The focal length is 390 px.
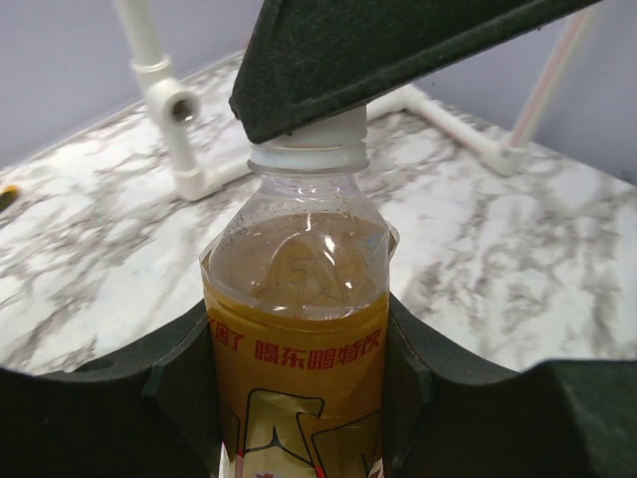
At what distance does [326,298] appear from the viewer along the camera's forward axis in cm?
9.1

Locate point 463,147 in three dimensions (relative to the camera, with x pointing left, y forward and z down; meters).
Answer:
(-0.208, 0.572, -0.141)

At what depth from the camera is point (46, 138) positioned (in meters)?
0.538

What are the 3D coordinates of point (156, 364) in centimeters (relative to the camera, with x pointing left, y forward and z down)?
(3.2, 7.5, 2.3)

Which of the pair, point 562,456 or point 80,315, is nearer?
point 562,456

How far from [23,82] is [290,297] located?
581mm

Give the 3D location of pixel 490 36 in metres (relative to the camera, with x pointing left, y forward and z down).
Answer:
(-0.028, 0.063, -0.034)

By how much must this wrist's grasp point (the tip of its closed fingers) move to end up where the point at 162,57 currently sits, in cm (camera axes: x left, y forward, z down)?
(13.3, 19.2, -18.3)

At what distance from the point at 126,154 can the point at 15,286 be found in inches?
8.55

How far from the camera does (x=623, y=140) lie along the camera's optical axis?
0.561 m

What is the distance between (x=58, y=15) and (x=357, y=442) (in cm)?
60.6

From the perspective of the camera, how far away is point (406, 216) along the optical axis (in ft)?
1.587

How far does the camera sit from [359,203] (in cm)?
10.3

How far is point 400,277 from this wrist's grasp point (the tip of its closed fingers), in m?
0.295

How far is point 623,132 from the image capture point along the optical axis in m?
0.554

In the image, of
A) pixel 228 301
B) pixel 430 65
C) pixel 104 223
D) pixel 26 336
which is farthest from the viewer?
pixel 104 223

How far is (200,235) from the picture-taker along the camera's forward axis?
0.450 meters

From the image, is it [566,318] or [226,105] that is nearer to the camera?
[566,318]

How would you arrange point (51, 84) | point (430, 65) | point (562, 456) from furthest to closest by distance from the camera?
point (51, 84), point (430, 65), point (562, 456)

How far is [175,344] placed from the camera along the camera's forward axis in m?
0.089

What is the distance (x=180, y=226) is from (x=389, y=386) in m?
0.398

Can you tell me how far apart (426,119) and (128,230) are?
0.455 metres

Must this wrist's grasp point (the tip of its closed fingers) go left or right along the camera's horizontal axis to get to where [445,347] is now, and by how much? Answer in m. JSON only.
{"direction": "right", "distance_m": 0.035}

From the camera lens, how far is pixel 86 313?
383 mm

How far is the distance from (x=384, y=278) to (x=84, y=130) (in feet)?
1.987

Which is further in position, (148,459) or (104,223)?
(104,223)

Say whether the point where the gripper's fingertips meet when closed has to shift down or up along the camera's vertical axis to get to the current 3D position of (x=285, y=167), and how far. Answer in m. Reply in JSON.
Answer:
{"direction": "up", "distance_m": 0.037}
